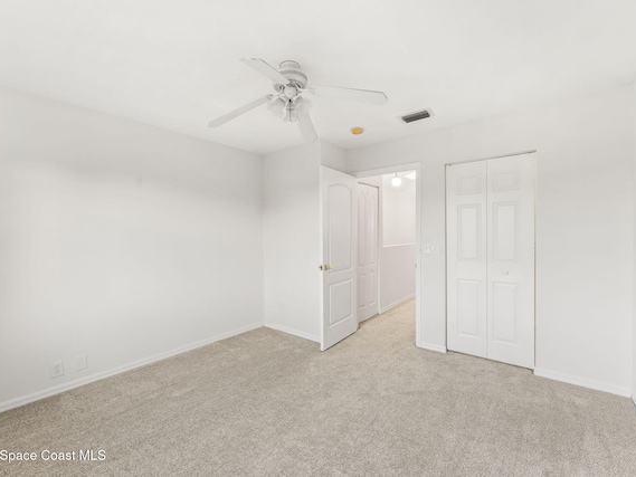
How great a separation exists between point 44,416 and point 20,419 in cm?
14

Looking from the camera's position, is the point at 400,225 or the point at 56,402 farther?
the point at 400,225

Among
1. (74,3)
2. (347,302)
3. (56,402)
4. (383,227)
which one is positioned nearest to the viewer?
(74,3)

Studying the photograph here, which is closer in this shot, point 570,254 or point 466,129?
point 570,254

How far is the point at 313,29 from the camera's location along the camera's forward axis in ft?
5.61

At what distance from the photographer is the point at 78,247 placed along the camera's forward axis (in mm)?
2618

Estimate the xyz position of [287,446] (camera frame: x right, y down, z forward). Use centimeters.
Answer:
(-19, 128, 189)

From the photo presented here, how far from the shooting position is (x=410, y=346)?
11.6 ft

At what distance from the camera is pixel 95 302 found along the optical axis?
8.95 feet

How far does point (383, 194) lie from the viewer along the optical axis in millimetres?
5137

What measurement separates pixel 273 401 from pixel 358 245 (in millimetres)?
2381

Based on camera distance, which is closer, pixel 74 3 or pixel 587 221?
pixel 74 3

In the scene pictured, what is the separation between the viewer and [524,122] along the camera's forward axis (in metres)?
2.85

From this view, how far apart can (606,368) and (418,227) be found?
6.32ft

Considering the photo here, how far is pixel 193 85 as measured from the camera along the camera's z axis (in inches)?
92.0

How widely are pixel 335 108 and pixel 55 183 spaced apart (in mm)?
2468

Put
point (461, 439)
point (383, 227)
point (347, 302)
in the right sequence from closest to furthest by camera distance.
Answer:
point (461, 439) → point (347, 302) → point (383, 227)

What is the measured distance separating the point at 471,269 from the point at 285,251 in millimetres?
2205

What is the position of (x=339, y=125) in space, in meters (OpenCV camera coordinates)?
(0.22, -1.18, 3.20)

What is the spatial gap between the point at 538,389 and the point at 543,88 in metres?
2.41

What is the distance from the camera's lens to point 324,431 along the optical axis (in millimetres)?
2027

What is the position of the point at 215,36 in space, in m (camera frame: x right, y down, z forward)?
(-0.60, -1.17, 1.77)

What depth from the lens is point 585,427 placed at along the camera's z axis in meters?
2.06
